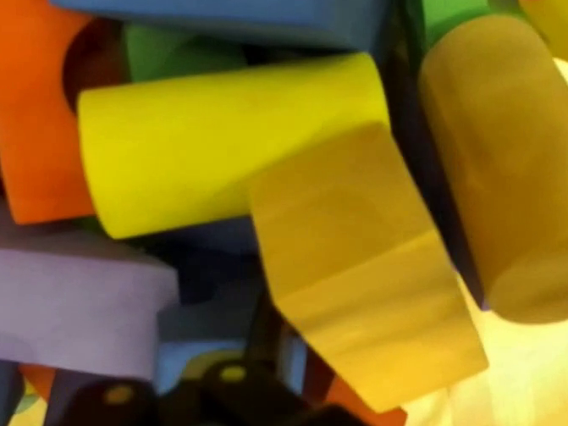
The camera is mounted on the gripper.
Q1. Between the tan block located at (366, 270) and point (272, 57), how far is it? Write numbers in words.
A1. Three inches

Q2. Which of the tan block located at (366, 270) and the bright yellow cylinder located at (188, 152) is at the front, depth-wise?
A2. The tan block

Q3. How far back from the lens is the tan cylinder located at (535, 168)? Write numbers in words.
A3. Five inches

